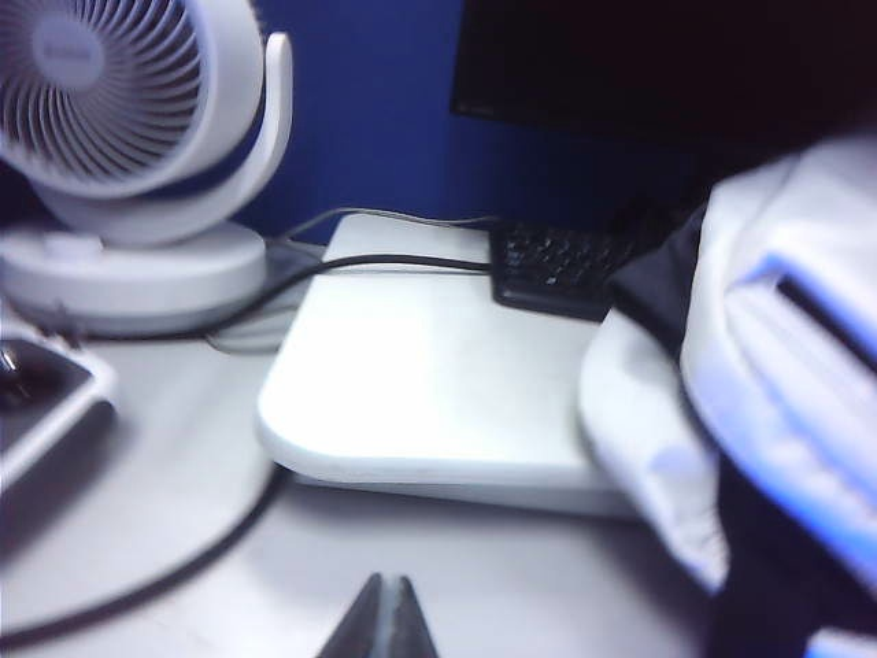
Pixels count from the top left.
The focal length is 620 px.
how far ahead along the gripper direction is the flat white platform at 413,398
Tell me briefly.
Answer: Around 23.7 centimeters to go.
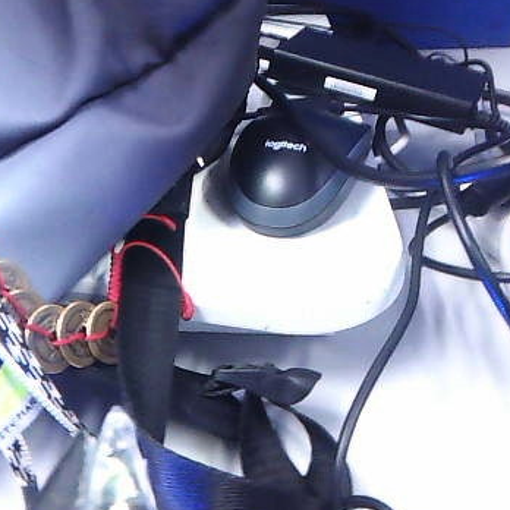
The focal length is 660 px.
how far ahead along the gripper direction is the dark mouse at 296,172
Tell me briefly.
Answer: Around 21.3 centimeters to go.
